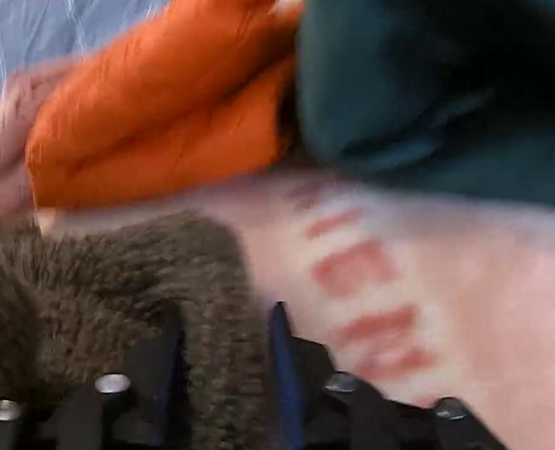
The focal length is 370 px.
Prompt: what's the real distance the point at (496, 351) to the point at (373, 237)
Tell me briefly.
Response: Close to 7 cm.

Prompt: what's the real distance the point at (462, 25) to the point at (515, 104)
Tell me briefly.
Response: Close to 4 cm.

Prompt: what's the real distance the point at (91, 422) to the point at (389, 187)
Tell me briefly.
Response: Close to 16 cm.

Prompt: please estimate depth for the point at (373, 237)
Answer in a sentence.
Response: Its depth is about 16 cm.

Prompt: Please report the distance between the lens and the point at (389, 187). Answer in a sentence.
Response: It's roughly 18 cm from the lens.

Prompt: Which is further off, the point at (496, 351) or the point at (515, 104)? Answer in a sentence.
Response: The farther one is the point at (515, 104).

